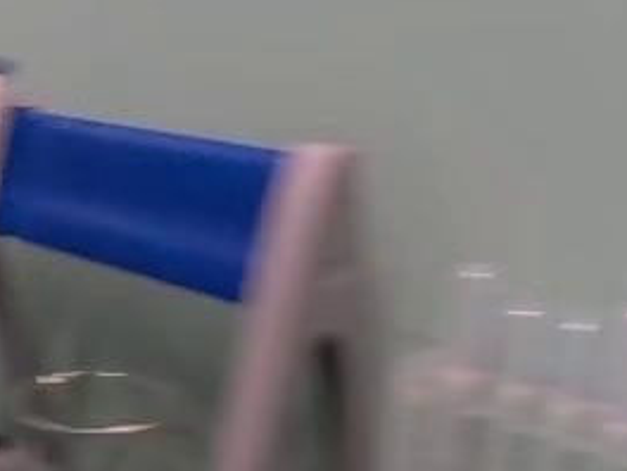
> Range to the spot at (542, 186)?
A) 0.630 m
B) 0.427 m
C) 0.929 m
B
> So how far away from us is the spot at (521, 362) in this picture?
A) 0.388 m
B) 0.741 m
A
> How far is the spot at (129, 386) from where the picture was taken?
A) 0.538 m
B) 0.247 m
A
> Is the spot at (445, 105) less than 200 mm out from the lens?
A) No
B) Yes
A
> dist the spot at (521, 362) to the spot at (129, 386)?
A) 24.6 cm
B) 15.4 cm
A
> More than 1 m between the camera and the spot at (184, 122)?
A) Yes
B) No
B
